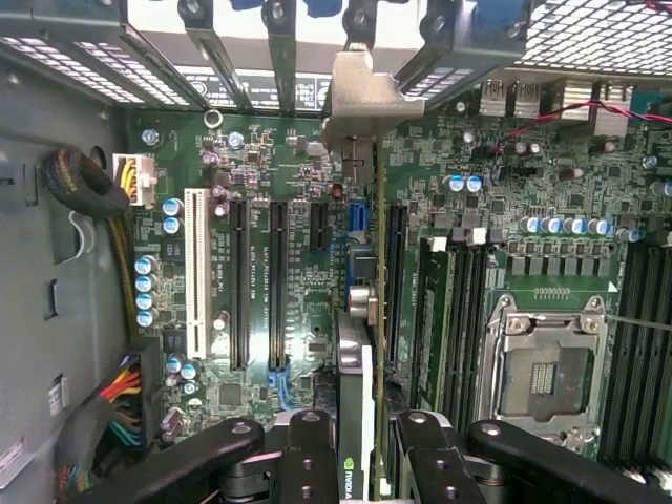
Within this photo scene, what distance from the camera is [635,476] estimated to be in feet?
0.81

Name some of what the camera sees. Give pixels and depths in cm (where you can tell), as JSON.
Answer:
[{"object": "gpu", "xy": [355, 389], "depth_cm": 12.5}, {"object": "CPU socket", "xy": [546, 369], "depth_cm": 24.2}, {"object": "motherboard", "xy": [305, 305], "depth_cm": 22.5}, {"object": "bracket", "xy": [369, 95]}]

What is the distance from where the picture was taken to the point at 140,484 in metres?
0.08

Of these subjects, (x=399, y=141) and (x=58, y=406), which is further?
(x=399, y=141)

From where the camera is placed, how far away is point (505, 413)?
0.24 metres

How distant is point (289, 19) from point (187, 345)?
0.529 feet

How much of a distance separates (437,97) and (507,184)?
0.09 m

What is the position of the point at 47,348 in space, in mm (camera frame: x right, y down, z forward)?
(-108, 34, 154)

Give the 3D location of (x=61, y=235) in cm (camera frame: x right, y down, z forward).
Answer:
(-10.7, -0.8, 16.0)

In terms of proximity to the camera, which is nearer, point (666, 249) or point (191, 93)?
point (191, 93)

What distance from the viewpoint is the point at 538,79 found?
19.3cm

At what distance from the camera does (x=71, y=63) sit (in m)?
0.13

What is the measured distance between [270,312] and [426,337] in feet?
0.28

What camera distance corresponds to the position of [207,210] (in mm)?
204

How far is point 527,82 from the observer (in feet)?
0.65

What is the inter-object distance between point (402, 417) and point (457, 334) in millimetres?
134

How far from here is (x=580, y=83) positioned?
0.633 ft

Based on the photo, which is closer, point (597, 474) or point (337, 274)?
point (597, 474)
